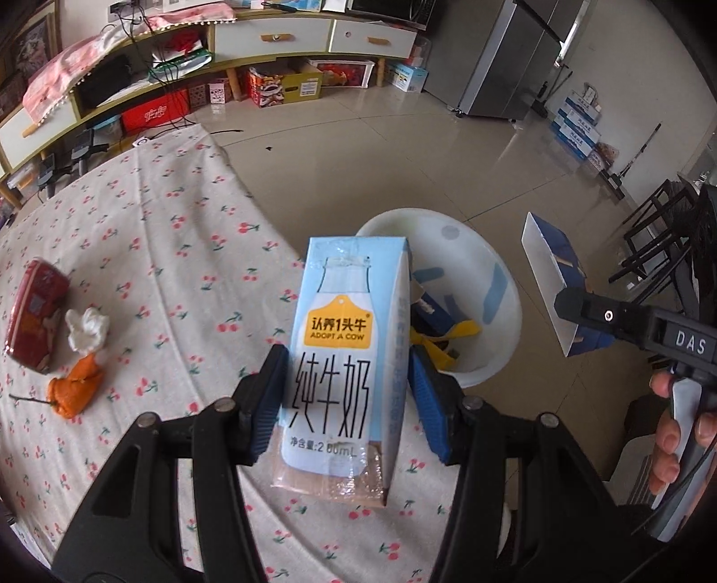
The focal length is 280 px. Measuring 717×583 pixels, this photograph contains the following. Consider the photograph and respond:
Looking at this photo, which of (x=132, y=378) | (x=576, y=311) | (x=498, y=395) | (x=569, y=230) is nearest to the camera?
(x=576, y=311)

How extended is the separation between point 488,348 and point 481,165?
1.003 metres

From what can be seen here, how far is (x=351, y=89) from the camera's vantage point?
112.4 centimetres

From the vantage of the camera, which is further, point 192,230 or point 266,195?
point 266,195

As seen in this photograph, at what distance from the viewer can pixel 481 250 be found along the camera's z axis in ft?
0.946

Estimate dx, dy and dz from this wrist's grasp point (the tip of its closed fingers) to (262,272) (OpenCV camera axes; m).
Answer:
(-0.064, -0.042, 0.074)

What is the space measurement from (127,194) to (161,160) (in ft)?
0.190

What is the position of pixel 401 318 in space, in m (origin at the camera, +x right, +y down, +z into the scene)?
(0.022, 0.015, 0.109)

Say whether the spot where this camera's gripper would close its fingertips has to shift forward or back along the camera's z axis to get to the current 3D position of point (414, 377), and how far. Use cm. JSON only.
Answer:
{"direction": "back", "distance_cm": 2.9}

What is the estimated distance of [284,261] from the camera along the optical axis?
0.213 meters

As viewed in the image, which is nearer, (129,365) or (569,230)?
(129,365)

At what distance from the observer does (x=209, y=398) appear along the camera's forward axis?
14.8 cm

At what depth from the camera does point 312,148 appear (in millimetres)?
799

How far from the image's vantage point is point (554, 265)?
0.457 ft

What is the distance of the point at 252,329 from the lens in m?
0.179

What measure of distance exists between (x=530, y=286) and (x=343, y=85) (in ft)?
3.946

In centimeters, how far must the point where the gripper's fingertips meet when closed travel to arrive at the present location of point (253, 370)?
7.2

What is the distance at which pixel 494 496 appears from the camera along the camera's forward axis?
40mm

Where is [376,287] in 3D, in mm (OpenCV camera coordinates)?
(12, 2, 114)

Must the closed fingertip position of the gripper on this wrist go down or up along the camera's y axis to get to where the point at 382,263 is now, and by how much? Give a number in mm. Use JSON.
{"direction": "up", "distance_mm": 43}

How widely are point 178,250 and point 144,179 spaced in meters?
0.118

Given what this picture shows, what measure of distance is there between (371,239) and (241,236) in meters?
0.136

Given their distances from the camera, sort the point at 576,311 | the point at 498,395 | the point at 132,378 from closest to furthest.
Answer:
the point at 576,311, the point at 132,378, the point at 498,395

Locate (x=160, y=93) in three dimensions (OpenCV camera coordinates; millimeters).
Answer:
(-705, -713, 675)

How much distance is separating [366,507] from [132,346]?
19.3 cm

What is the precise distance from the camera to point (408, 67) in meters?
1.143

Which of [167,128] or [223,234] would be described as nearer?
[223,234]
